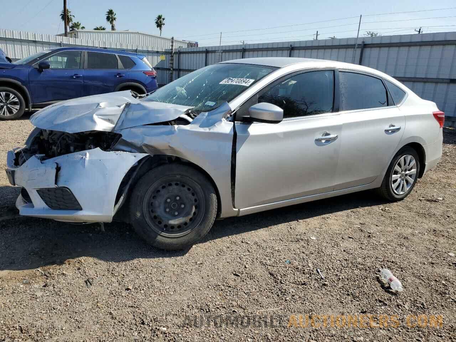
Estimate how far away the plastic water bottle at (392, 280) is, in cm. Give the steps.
Endpoints: (380, 269), (401, 291)
Real span ~ 25.5 cm
Apparent span = sqrt((401 - 380)**2 + (291 - 269)**2) = 30 px
Focal length ~ 370 px
Distance from the camera = focal length * real span / apparent span = 370 * 25.5 / 30 = 314.5 cm
